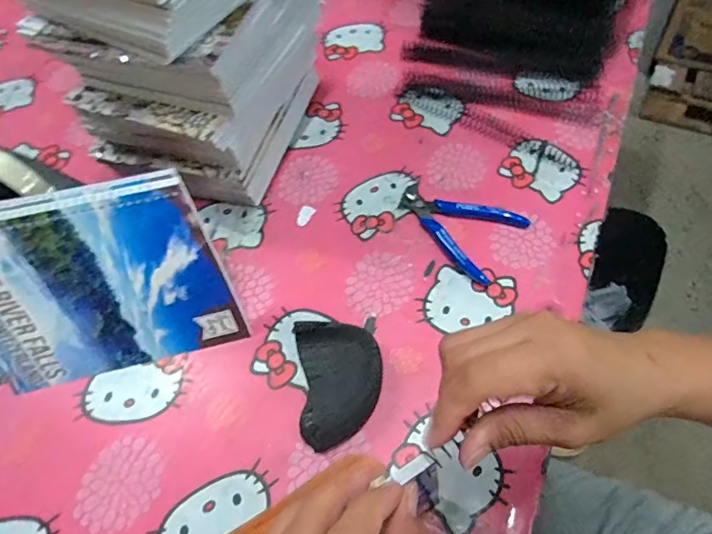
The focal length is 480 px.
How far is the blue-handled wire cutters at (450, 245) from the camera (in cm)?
47.3
